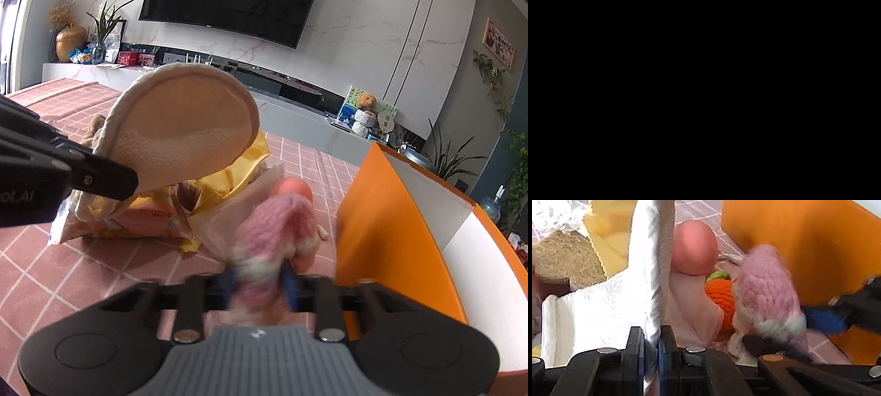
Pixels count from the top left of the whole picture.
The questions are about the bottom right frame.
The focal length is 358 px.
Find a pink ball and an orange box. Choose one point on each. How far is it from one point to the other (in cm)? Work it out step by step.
Pink ball: pixel (696, 246), depth: about 32.3 cm
Orange box: pixel (786, 237), depth: about 30.5 cm
Gap in the image plane: about 8.1 cm
Depth gap = 32.3 - 30.5 = 1.8 cm
Distance = sqrt(gap in the image plane^2 + depth gap^2) = sqrt(8.1^2 + 1.8^2) = 8.3 cm
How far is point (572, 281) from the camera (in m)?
0.29
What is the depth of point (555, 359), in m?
0.20
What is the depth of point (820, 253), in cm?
26.7
